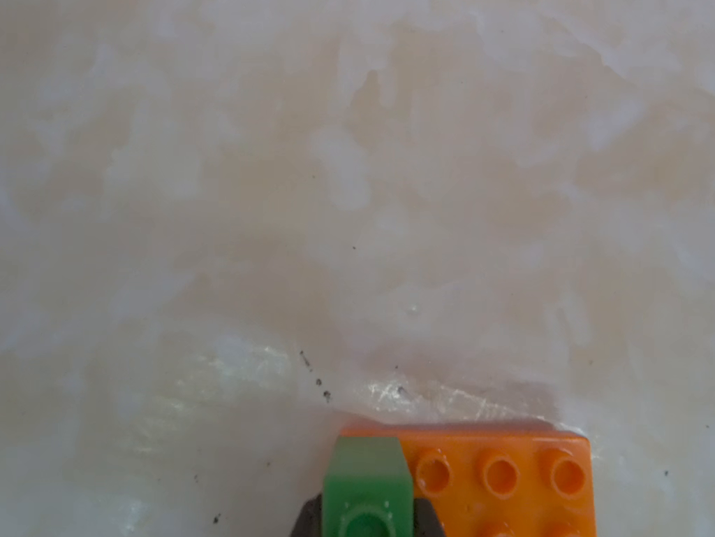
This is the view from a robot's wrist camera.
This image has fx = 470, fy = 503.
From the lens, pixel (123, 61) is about 135 millimetres away.
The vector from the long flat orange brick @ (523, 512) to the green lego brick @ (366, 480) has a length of 57 millimetres.
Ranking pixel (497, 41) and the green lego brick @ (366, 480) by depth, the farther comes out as pixel (497, 41).
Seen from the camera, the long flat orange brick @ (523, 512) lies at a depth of 111 millimetres.
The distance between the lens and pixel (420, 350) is 128 millimetres.
